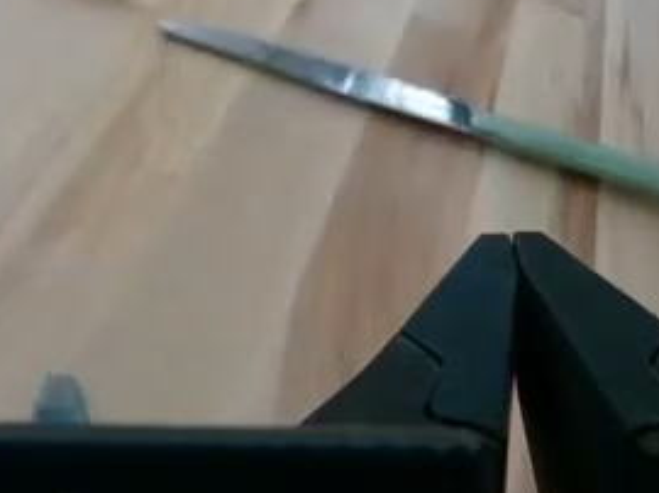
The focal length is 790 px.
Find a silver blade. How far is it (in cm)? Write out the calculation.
Location: (352, 81)
Edges: (161, 25), (472, 119)
Span in the image = √((472 − 161)² + (119 − 25)²) = 325 px
Physical span ≈ 11.7 cm
Depth = focal length × physical span / span in the image = 790 × 11.7 / 325 = 28.4 cm
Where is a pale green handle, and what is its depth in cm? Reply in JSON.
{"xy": [650, 176], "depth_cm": 29.2}
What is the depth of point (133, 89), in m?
0.26
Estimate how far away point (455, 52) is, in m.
0.33
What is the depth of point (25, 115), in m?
0.23
